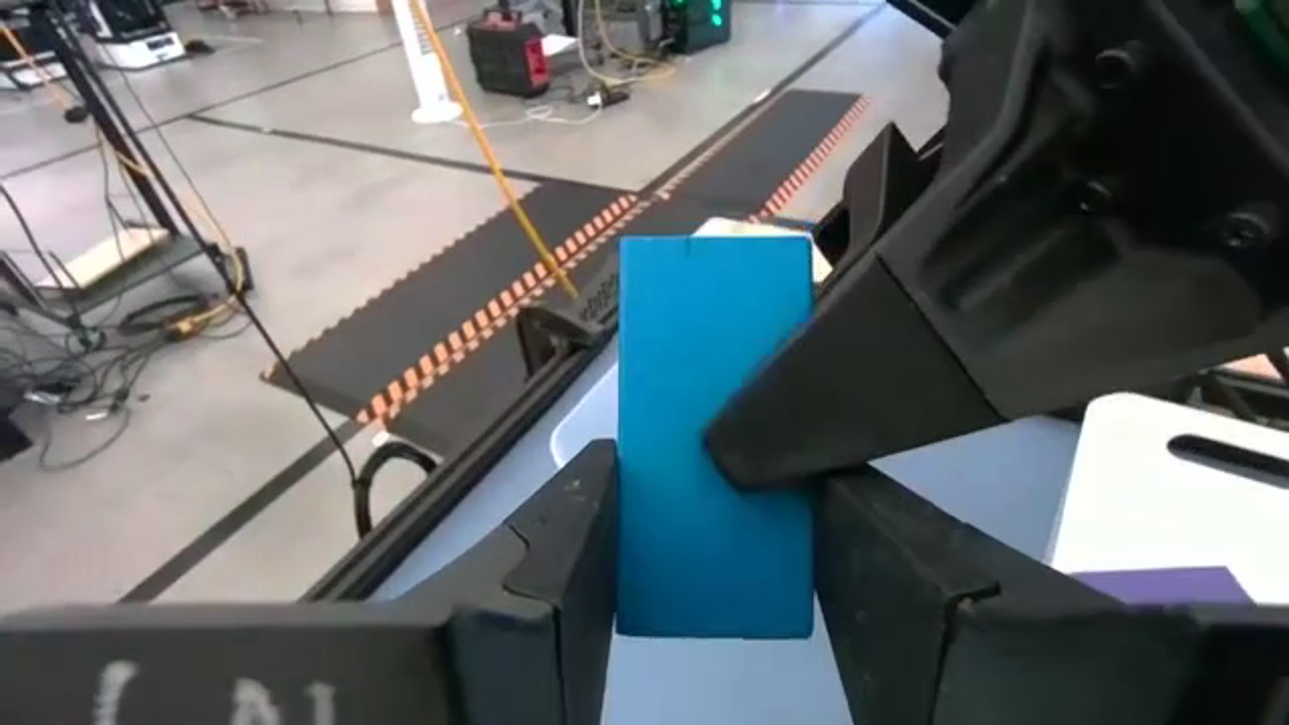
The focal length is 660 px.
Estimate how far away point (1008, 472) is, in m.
0.394
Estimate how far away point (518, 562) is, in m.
0.067
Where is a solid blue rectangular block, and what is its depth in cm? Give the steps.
Location: (713, 303)
Endpoints: (714, 238), (714, 635)
Size in pixels = 635 - 238 = 397 px
True size: about 5.9 cm
Depth = focal length * true size / size in pixels = 660 * 5.9 / 397 = 9.8 cm
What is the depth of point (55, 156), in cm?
325.5
